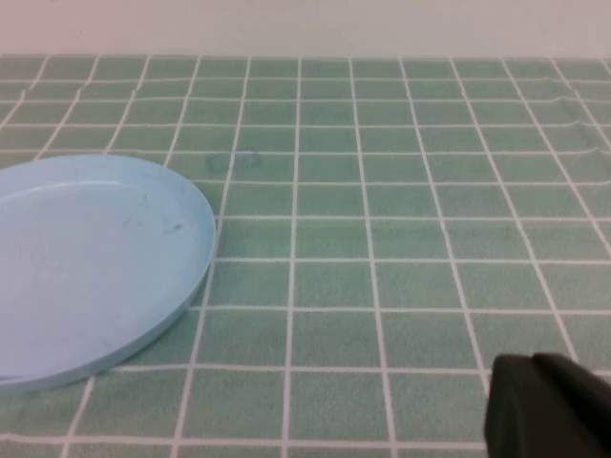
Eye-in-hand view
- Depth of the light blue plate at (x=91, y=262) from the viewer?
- about 35.5 centimeters
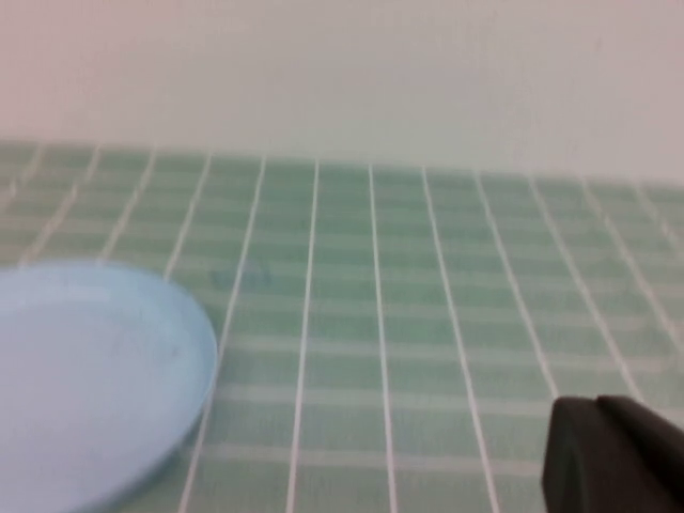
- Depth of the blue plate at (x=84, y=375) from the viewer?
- about 36.5 centimeters
